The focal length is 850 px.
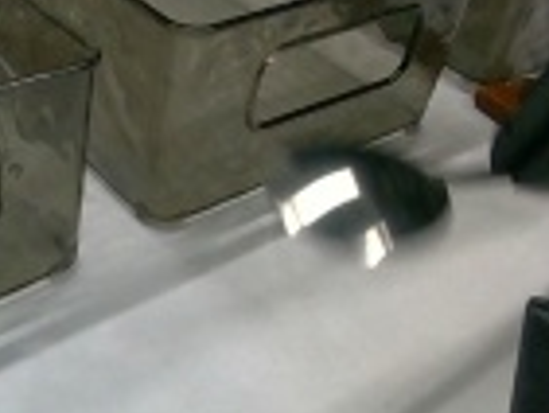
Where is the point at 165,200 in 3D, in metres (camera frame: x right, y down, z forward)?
(-0.038, -0.002, 0.290)

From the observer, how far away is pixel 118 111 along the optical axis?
0.284 metres

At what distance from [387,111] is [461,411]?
139 millimetres

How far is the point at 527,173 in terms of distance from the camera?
0.835 ft

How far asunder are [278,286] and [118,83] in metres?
0.085

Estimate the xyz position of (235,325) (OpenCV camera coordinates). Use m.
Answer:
(-0.013, 0.038, 0.267)

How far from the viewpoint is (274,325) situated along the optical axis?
10.64 inches

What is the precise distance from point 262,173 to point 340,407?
0.328ft

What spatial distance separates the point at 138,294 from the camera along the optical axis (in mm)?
269

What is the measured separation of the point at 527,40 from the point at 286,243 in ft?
0.571

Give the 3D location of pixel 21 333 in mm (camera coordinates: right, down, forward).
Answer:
(-76, 38, 244)

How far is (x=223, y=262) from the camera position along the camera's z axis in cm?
28.9

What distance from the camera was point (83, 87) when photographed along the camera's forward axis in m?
0.229

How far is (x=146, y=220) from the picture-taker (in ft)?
0.970

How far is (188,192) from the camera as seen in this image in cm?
29.4

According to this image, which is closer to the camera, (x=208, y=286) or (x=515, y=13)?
(x=208, y=286)

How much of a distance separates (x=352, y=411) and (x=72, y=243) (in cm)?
10.0

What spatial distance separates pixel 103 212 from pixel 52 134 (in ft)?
0.232

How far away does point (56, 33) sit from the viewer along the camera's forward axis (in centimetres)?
24.0
